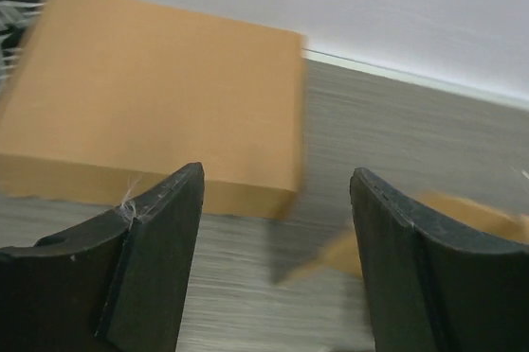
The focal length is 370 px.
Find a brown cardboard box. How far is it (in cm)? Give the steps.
Pixel: (128, 90)
Opposite edges: (6, 87), (302, 115)
Size in the image = √((302 − 6)² + (115 − 87)²) = 297 px
Actual size ≈ 25.6 cm
Distance = focal length × actual size ÷ size in the image = 370 × 25.6 ÷ 297 = 31.9 cm
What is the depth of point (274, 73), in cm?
38.0
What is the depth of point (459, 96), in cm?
51.4
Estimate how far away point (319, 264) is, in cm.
36.0
